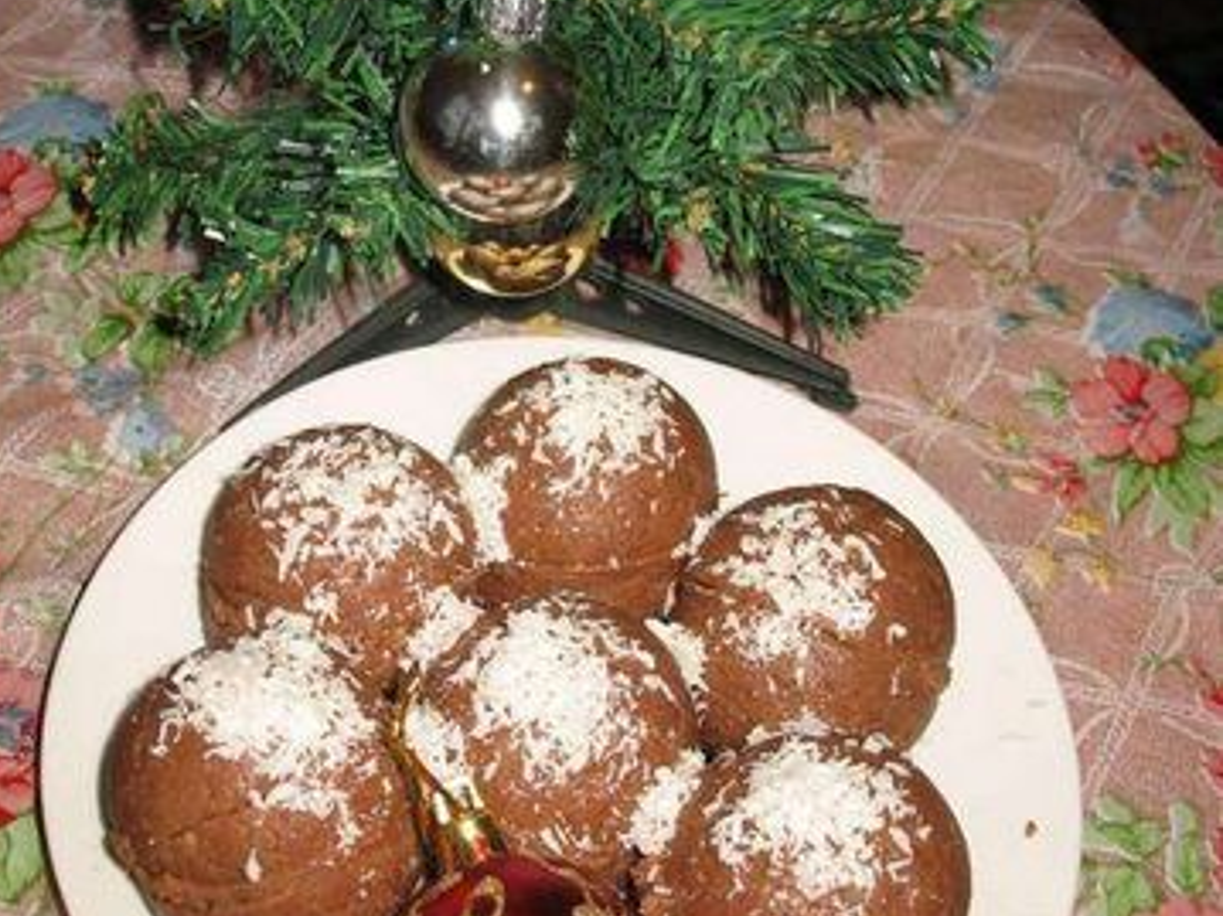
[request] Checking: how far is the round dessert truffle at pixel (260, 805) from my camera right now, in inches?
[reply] Somewhere near 20.0in.
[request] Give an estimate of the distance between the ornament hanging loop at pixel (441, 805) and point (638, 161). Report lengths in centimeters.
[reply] About 16.4cm apart.
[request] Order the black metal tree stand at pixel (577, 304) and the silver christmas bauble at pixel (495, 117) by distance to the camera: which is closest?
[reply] Should be the silver christmas bauble.
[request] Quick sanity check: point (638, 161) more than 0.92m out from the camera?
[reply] Nope.
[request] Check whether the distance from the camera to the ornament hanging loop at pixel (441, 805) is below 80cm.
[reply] Yep.
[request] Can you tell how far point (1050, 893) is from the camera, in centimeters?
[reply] It's 52.0cm away.
